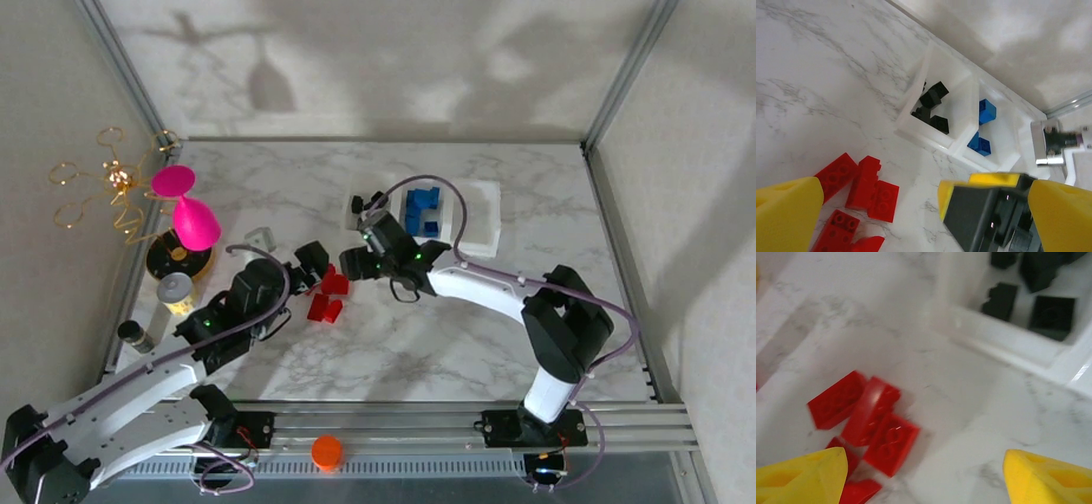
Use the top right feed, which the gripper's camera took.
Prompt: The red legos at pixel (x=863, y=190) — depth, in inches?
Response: 9.8 inches

